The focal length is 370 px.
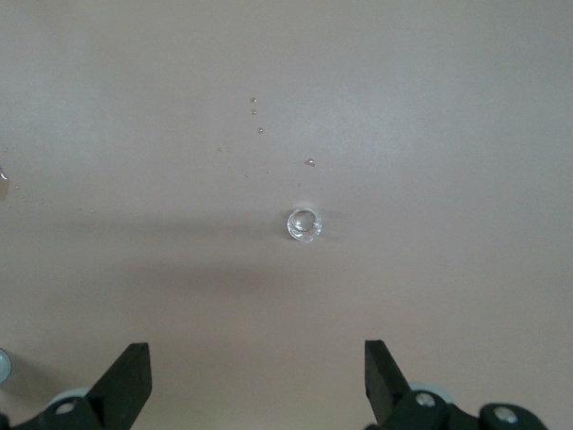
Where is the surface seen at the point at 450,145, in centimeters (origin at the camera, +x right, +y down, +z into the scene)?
(26.2, -11.1, 58.4)

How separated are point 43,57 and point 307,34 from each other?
0.428 metres

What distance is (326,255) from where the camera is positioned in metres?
0.612

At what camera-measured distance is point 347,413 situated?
2.130ft

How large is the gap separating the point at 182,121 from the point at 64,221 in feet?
0.879

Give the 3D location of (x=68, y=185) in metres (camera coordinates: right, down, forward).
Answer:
(-0.369, -0.050, 0.609)

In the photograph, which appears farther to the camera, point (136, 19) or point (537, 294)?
point (537, 294)

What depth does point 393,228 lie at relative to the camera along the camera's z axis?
0.603 m

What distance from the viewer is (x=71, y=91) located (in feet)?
1.929

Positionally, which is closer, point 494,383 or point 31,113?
point 31,113

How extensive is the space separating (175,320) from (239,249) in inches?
6.75

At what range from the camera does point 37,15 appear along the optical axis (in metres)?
0.572

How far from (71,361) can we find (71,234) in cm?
23.4

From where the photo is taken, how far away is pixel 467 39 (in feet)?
1.841

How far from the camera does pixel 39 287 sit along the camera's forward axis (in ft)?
2.078

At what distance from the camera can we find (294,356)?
2.093 ft

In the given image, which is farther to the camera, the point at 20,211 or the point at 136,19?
the point at 20,211
